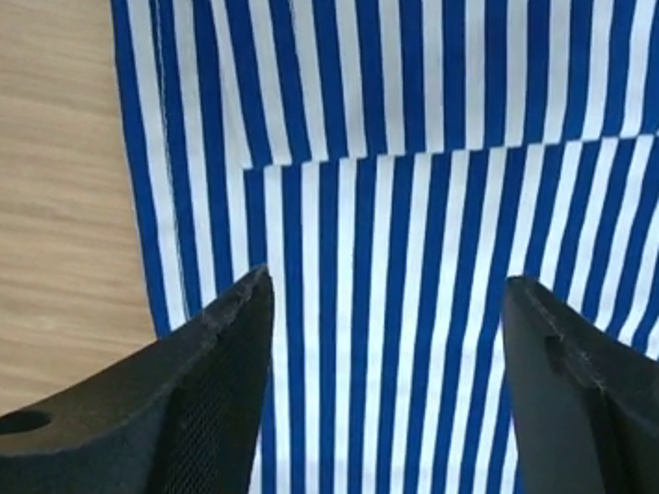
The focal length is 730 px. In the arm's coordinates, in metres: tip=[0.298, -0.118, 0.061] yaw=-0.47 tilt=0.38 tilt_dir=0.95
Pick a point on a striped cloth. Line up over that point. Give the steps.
Striped cloth: at (632, 28)
Where the gripper would land: (382, 180)
Error right in the picture: about 0.057 m
Error up in the picture: about 0.042 m
Picture right, in the arm's axes = (cos(yaw), sin(yaw)) = (cos(-0.47), sin(-0.47)) = (0.892, -0.453)
Picture up, in the arm's axes = (-sin(yaw), cos(yaw)) = (0.453, 0.892)
Move = error right * picture right + error up * picture up = 0.057 * (0.892, -0.453) + 0.042 * (0.453, 0.892) = (0.070, 0.012) m
New position = tip + move = (0.298, -0.118) + (0.070, 0.012) = (0.368, -0.106) m
Length of the move = sqrt(0.070^2 + 0.012^2) = 0.071 m
Lined up before the move (within 0.02 m)? 0.071 >= 0.02, so no
